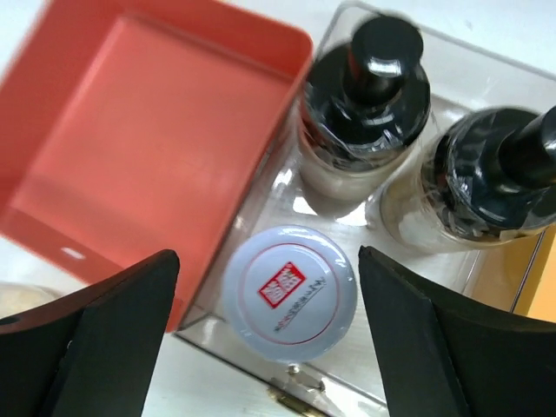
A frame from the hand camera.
**What is the fingertip distance to the short white-lidded jar? Roughly is fine.**
2 centimeters.

